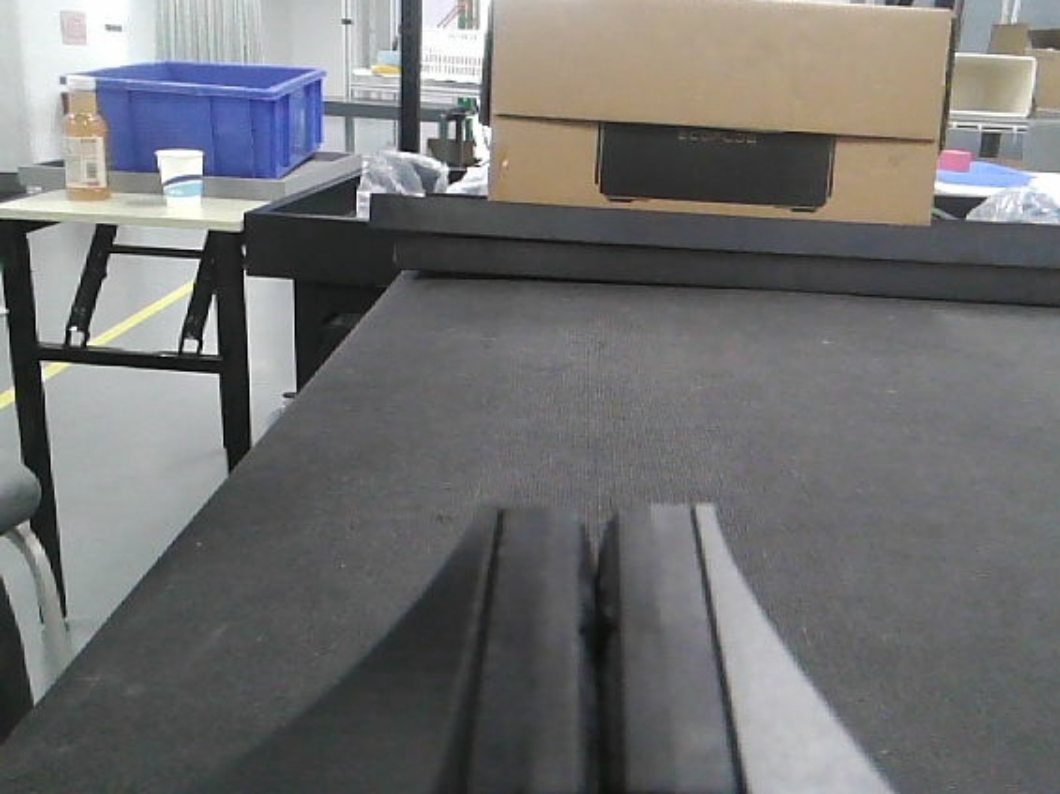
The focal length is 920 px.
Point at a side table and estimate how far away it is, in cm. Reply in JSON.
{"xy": [113, 209], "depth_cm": 138.4}
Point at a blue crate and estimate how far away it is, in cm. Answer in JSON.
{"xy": [197, 117], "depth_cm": 144.6}
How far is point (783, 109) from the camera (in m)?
0.946
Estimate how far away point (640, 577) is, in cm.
9.4
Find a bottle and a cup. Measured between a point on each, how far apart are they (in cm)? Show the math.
Bottle: at (85, 139), depth ≈ 141.5 cm
Cup: at (181, 173), depth ≈ 138.4 cm
Difference across the image ≈ 16.7 cm
Depth difference = 141.5 - 138.4 = 3.1 cm
Total distance = √(difference across the image² + depth difference²) = √(16.7² + 3.1²) = 17.0 cm
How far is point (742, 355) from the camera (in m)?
0.744
